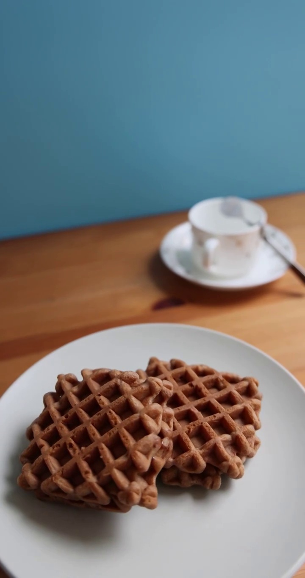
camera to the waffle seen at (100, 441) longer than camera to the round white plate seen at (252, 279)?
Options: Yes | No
No

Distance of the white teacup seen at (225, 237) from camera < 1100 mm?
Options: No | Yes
Yes

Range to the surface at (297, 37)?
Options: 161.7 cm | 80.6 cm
80.6 cm

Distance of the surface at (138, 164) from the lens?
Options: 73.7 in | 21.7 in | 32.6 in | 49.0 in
32.6 in

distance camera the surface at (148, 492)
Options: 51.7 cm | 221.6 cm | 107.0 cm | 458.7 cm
51.7 cm

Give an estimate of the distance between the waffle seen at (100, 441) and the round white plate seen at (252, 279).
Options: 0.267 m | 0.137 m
0.267 m

